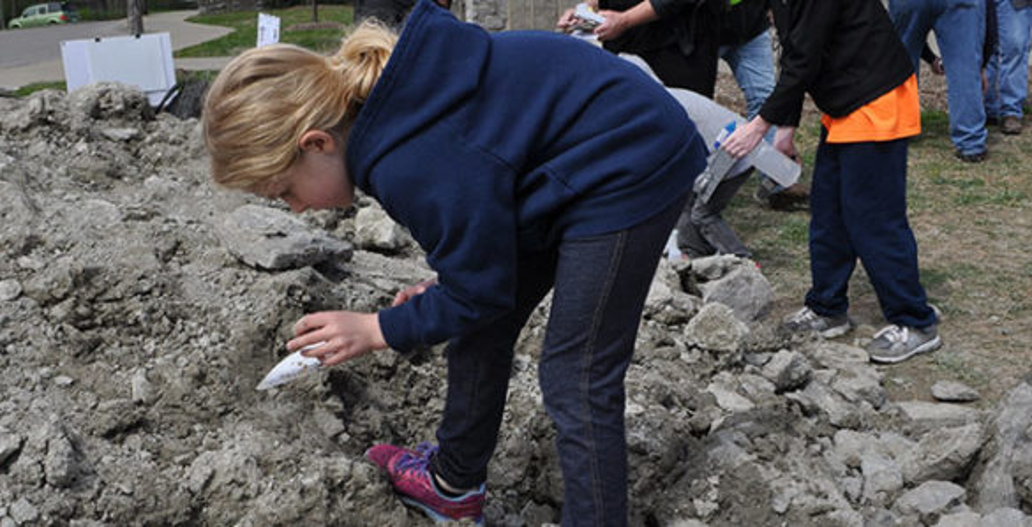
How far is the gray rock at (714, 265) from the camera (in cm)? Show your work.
Opposite edges: (689, 272), (745, 261)
Physical size ~ 24.5 cm
Size in pixels = sqrt((745 - 689)**2 + (272 - 261)**2) = 57 px
Focal length ~ 1030 px
Distance = focal length * physical size / size in pixels = 1030 * 24.5 / 57 = 442.7 cm
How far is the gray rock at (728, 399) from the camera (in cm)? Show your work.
Opposite edges: (707, 386), (750, 409)
Physical size ~ 15.5 cm
Size in pixels = sqrt((750 - 707)**2 + (409 - 386)**2) = 49 px
Distance = focal length * physical size / size in pixels = 1030 * 15.5 / 49 = 325.8 cm
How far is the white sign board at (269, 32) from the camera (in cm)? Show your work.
Opposite edges: (264, 12), (264, 46)
Physical size ~ 17.6 cm
Size in pixels = 46 - 12 = 34 px
Distance = focal length * physical size / size in pixels = 1030 * 17.6 / 34 = 533.2 cm
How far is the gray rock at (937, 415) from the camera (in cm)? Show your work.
Opposite edges: (899, 414), (980, 414)
Physical size ~ 26.6 cm
Size in pixels = 980 - 899 = 81 px
Distance = focal length * physical size / size in pixels = 1030 * 26.6 / 81 = 338.2 cm
